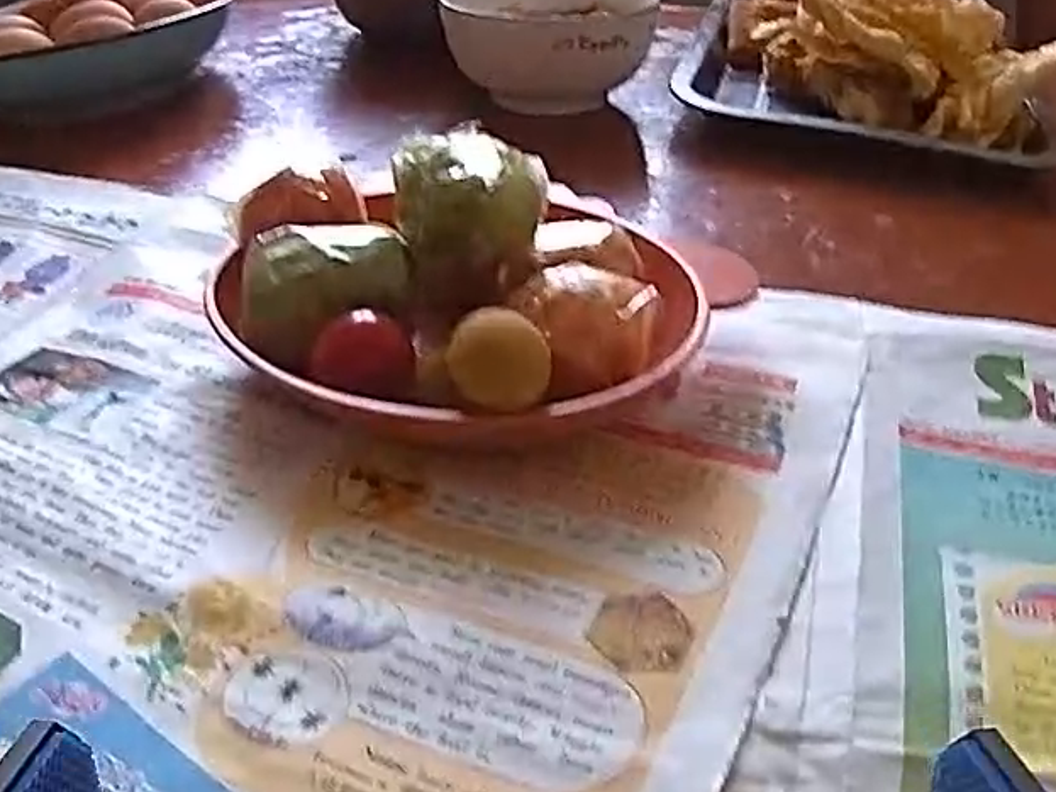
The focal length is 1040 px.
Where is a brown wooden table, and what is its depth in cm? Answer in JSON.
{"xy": [863, 217], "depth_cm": 41.9}
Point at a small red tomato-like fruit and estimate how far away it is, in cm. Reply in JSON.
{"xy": [358, 346], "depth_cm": 27.7}
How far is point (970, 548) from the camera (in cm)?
25.5
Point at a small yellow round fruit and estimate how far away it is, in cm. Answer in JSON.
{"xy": [500, 355], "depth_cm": 25.7}
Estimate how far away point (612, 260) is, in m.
0.311
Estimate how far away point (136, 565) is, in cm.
25.0
